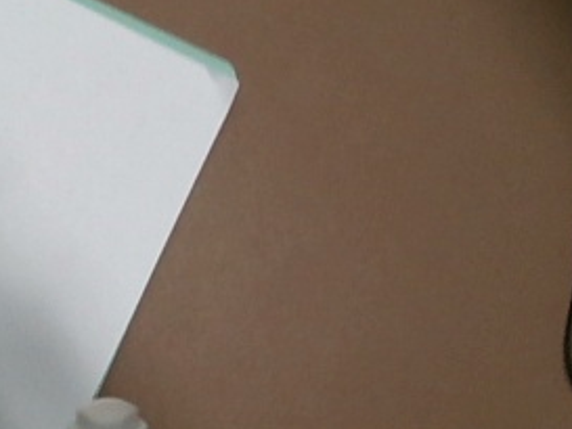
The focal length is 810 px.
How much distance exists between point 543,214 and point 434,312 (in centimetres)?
7.4

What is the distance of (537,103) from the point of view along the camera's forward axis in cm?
42.3

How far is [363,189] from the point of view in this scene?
399mm

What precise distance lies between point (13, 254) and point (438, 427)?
218mm

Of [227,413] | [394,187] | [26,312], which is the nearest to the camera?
[26,312]

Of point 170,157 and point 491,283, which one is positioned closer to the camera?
point 170,157

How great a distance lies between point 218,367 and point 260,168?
9.5cm

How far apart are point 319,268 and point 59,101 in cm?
14.5

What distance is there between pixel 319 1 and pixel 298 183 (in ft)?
0.29

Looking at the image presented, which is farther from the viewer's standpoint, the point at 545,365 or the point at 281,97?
the point at 545,365

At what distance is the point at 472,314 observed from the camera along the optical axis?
0.41 m

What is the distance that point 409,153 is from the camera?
40.5 cm

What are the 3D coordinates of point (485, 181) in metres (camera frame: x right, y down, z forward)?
(0.096, -0.016, 0.415)

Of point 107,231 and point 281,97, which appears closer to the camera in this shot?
point 107,231

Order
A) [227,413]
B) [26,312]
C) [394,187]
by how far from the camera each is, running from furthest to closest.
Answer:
[394,187] → [227,413] → [26,312]

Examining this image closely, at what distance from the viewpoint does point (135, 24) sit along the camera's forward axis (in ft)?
1.22

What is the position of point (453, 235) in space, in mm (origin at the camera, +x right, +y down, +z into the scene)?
(80, 10, 409)

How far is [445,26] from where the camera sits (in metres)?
0.41

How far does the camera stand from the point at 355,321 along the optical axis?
395mm

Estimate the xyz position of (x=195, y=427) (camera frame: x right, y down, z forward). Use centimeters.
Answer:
(-4.2, 9.9, 37.3)

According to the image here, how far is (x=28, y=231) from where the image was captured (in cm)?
35.6

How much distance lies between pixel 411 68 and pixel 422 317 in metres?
0.12

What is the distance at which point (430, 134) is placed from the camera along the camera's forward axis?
408mm
